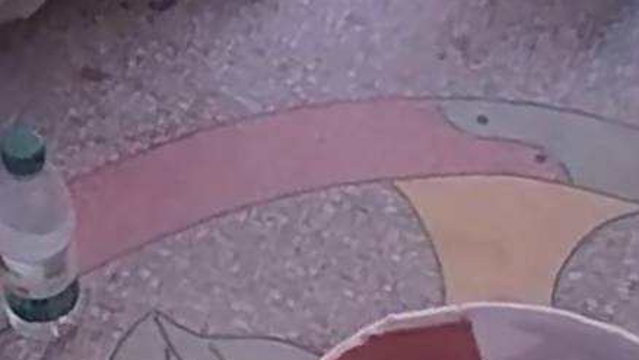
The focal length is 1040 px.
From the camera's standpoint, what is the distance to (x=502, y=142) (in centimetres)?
109.6

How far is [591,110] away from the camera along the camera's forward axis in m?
1.145

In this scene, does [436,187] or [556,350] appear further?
[436,187]

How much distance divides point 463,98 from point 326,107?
6.09 inches

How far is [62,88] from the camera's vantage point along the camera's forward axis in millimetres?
1087

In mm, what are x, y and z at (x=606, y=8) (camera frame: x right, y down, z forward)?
(335, -201, 1247)

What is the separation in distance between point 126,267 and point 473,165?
36.8cm

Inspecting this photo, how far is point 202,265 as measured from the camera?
95.7 centimetres

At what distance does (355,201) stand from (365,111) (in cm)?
11.9

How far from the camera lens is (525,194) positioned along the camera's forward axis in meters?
1.052

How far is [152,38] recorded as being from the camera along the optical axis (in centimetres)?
114.3

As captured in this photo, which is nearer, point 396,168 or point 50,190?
point 50,190

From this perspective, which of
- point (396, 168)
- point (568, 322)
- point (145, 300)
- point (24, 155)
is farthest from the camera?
point (396, 168)

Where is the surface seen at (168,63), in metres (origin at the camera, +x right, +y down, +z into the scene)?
(-0.164, -0.127, 1.122)

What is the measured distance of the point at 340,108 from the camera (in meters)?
1.090

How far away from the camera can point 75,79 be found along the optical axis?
43.18 inches

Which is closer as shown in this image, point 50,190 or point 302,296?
point 50,190

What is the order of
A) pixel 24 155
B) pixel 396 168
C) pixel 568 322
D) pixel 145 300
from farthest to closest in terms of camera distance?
1. pixel 396 168
2. pixel 145 300
3. pixel 24 155
4. pixel 568 322

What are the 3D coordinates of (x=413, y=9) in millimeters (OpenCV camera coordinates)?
(108, -198, 1219)

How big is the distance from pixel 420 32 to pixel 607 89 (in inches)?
8.41

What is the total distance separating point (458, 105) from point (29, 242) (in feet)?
1.701

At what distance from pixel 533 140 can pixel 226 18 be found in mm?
366

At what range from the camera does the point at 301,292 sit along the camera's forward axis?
3.113ft
